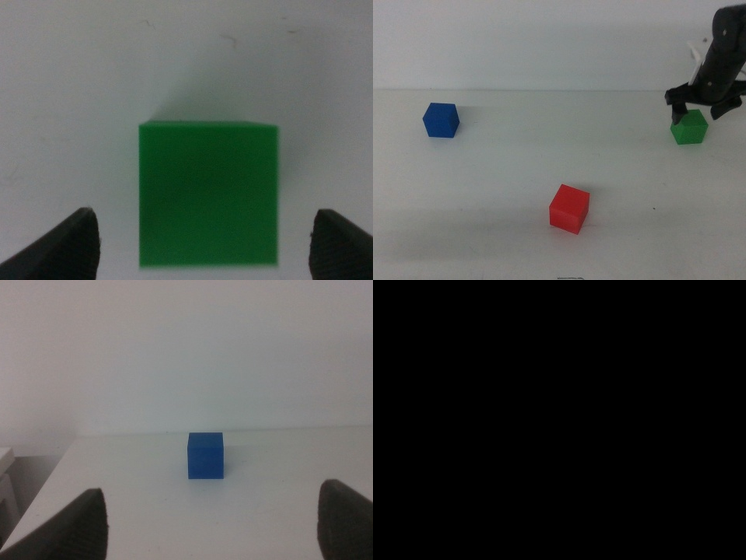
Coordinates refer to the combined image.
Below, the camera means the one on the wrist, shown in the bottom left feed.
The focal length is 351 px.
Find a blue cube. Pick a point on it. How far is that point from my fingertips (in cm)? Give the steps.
Where the fingertips would meet: at (214, 511), depth ≈ 11.9 cm
Blue cube: at (205, 455), depth ≈ 48.6 cm
Forward = object depth − fingertip depth = 48.6 − 11.9 = 36.7 cm
Right of the fingertips ≈ -0.1 cm
Down from the fingertips ≈ 1.8 cm
Straight-line distance = √(forward² + right² + down²) = √(36.7² + (-0.1)² + 1.8²) = 36.7 cm
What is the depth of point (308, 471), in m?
0.518
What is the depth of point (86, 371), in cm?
60.0
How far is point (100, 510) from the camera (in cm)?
11.2
